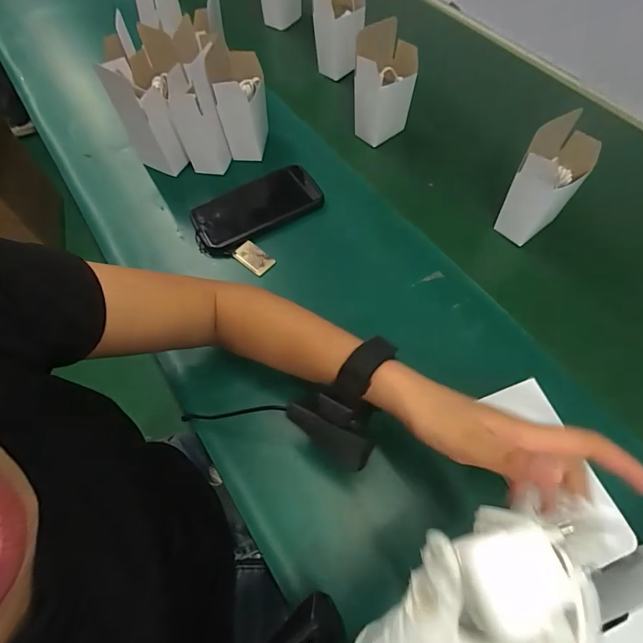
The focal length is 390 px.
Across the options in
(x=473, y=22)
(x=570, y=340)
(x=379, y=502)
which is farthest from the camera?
(x=473, y=22)

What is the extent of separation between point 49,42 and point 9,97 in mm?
1081

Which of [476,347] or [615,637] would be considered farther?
[476,347]

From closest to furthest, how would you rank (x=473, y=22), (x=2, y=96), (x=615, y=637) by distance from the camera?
(x=615, y=637) < (x=473, y=22) < (x=2, y=96)

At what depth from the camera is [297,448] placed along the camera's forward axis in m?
0.385

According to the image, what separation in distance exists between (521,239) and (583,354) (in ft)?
0.551

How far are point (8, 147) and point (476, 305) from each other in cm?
199.2

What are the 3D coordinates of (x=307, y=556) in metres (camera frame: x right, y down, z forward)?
(-0.012, 0.197, 0.331)

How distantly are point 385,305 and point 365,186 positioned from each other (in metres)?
0.195

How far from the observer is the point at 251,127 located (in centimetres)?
60.6

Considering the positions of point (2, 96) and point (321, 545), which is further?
point (2, 96)

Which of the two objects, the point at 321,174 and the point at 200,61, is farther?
the point at 321,174

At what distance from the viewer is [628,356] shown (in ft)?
1.588

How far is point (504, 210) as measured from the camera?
1.546ft

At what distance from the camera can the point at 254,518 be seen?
0.348 meters

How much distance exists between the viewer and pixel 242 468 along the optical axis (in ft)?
1.220

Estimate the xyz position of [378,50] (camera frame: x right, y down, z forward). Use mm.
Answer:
(73, -348, 505)

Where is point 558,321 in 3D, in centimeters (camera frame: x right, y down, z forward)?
(30.8, 0.0, 51.1)

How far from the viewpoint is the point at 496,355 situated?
41.0cm

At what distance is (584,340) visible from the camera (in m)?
0.501

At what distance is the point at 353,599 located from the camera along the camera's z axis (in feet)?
1.007

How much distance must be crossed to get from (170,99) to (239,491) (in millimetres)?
471

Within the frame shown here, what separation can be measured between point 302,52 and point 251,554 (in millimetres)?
815
